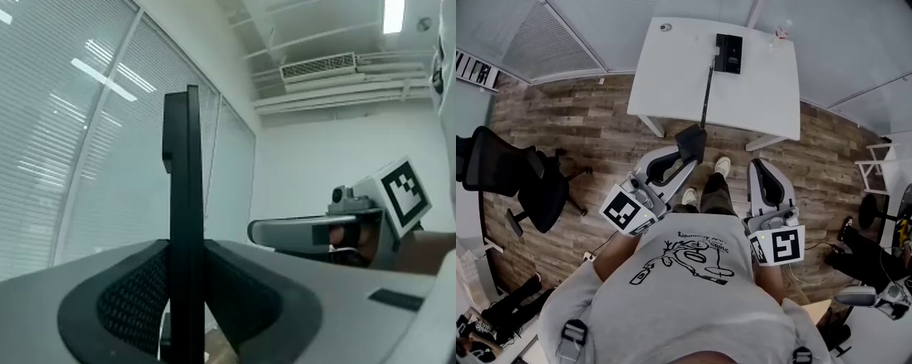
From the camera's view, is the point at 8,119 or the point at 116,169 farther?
the point at 116,169

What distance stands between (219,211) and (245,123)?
1128 millimetres

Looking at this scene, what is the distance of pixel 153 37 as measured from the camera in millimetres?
995

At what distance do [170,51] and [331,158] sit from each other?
7.306ft

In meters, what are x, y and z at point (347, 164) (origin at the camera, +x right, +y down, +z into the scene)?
(1.486, -0.164, 2.353)

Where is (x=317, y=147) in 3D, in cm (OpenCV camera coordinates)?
(118.2, -42.2, 252.0)

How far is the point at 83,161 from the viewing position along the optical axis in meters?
0.667

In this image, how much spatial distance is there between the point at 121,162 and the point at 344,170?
8.054 ft

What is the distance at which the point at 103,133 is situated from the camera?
77.6 centimetres

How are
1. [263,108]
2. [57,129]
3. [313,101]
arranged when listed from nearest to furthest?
[57,129], [313,101], [263,108]

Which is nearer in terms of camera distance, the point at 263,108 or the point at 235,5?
the point at 235,5

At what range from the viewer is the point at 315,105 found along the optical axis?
235.2cm

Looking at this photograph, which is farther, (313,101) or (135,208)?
(313,101)

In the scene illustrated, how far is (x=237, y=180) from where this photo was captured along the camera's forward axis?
212.2 centimetres

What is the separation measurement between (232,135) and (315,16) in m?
1.713

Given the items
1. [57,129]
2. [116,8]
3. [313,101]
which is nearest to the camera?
[57,129]

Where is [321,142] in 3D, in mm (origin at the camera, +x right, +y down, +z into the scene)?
(1248, -490, 2528)

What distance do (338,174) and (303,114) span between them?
3.154 feet

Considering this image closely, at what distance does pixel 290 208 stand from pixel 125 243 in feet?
6.352

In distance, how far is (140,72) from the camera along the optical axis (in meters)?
0.938

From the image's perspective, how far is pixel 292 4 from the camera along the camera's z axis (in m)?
1.602

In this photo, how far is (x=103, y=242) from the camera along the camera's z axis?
0.821m

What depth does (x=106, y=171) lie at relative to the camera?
80.9 centimetres
